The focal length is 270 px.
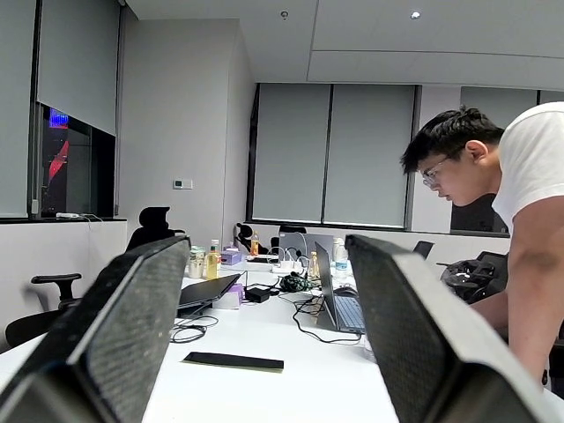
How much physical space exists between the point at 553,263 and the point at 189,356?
0.711m

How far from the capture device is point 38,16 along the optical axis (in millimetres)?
1502

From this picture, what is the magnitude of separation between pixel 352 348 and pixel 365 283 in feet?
2.185

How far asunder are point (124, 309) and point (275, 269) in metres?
1.366

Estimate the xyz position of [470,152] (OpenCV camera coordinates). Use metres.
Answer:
(0.507, -0.195, 0.699)

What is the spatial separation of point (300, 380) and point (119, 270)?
55.4 cm

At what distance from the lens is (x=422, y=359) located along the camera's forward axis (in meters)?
0.061

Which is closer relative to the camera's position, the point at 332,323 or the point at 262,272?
the point at 332,323

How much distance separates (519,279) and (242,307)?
728mm

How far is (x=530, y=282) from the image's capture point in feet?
1.515

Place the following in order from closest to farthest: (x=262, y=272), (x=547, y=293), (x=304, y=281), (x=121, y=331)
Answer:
1. (x=121, y=331)
2. (x=547, y=293)
3. (x=304, y=281)
4. (x=262, y=272)

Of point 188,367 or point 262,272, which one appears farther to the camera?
point 262,272

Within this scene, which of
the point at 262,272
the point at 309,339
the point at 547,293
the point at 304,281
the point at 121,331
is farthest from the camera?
the point at 262,272

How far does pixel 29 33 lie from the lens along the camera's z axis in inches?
57.36

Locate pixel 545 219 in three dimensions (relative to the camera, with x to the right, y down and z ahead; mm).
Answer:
(470, -12, 462)

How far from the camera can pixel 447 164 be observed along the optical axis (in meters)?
0.730

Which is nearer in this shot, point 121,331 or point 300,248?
point 121,331

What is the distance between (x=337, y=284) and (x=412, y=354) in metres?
1.188

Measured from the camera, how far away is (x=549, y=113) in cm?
52.9

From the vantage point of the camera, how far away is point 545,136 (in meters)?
0.515

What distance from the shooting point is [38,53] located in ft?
5.035

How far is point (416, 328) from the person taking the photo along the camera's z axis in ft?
0.205

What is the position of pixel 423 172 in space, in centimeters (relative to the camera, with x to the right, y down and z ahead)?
(42.6, -15.8, 77.5)
